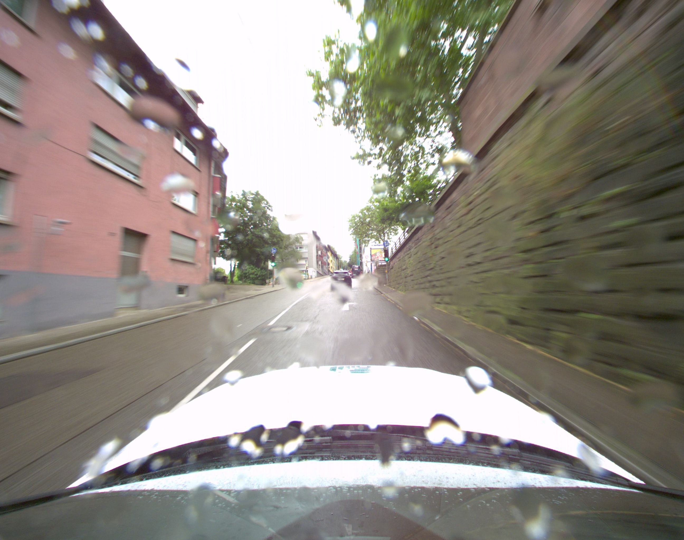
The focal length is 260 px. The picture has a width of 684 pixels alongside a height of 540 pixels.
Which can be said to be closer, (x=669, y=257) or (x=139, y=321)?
(x=669, y=257)

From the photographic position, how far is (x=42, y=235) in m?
7.17

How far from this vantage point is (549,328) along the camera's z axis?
415 cm

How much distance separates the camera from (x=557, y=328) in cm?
400

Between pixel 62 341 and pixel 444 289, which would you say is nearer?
pixel 62 341

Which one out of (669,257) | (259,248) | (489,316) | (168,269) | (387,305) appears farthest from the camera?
(259,248)

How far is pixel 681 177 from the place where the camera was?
9.06 feet

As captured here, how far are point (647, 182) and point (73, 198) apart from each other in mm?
13327

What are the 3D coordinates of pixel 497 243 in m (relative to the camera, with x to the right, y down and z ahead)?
(3.63, -0.60, 6.15)

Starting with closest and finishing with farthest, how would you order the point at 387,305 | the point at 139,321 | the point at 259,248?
the point at 139,321 < the point at 387,305 < the point at 259,248

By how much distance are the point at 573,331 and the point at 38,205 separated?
12.8 metres

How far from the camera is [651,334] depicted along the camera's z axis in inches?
110

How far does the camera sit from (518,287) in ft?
16.7

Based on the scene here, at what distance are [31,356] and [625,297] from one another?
1044 cm

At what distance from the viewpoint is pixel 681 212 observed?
2690 mm

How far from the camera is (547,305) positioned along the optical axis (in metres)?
4.25

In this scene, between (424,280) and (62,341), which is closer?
(62,341)

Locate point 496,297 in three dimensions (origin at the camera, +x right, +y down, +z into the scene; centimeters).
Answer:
(342, 65, 584)

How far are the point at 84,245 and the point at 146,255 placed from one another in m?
2.65

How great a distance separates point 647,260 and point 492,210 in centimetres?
400

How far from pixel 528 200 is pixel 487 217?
1665 mm

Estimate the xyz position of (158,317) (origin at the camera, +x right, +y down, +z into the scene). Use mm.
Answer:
(-6898, 1785, 9368)

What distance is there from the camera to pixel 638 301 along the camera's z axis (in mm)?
2925
